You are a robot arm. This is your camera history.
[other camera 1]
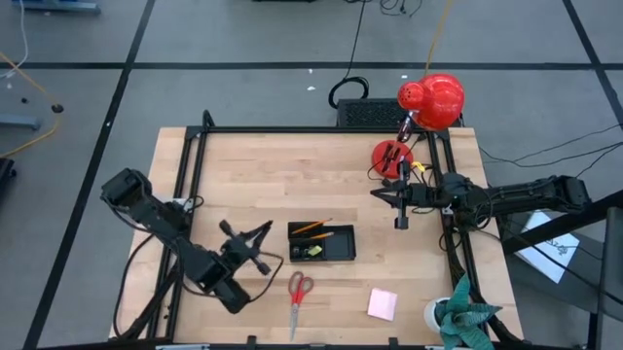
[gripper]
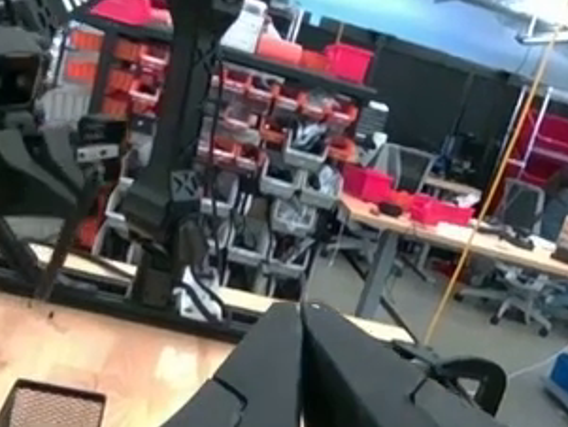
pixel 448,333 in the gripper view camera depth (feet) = 11.5
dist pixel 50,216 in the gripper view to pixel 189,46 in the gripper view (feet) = 1.0
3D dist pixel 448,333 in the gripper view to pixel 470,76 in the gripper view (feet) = 7.5
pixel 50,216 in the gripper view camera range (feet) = 1.2
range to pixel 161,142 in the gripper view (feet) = 2.1
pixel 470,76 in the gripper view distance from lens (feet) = 16.1
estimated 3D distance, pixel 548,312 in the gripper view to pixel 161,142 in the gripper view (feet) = 13.1
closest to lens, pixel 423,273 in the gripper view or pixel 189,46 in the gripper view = pixel 189,46 in the gripper view
